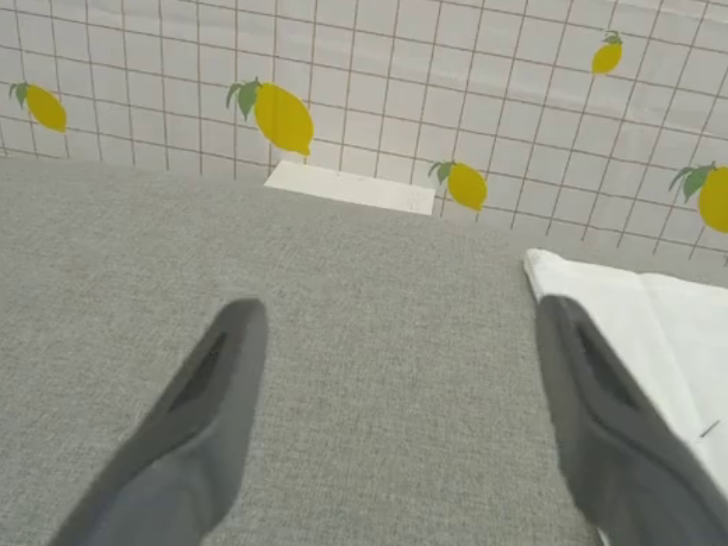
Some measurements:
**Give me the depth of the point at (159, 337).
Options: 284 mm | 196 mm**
284 mm

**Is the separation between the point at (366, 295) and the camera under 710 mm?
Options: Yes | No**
Yes

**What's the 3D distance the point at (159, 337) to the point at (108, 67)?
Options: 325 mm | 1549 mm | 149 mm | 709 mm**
709 mm

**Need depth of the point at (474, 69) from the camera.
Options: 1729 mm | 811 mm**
811 mm

